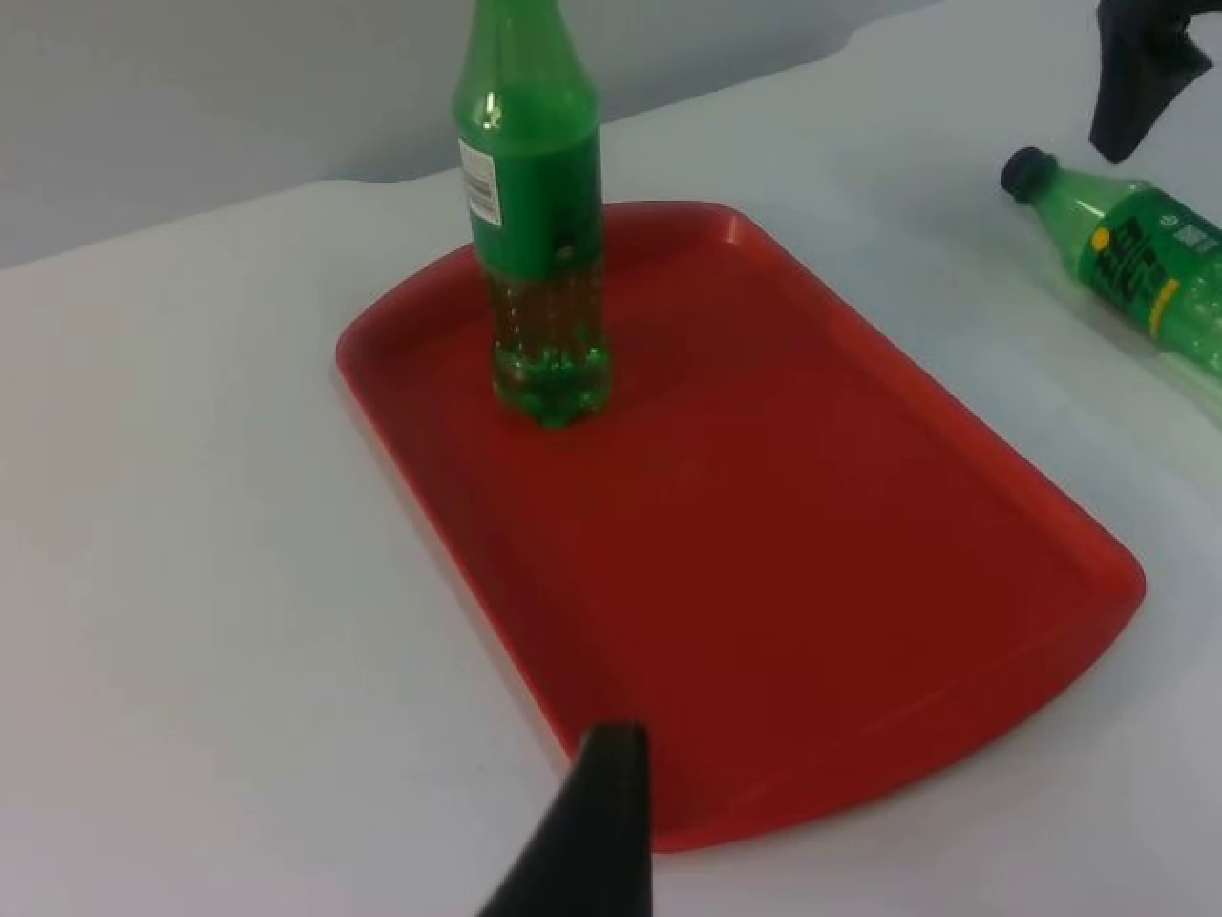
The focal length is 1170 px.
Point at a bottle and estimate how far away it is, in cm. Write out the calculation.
Pixel: (527, 96)
Endpoints: (469, 216), (599, 210)
Span in pixels = √((599 - 469)² + (216 - 210)²) = 130 px
Physical span ≈ 5.6 cm
Distance from the camera = focal length × physical span / span in pixels = 1170 × 5.6 / 130 = 50.4 cm
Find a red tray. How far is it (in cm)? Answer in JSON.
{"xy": [787, 562], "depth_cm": 52.7}
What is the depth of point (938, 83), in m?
0.84
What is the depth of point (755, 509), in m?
0.55
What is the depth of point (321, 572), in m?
0.53
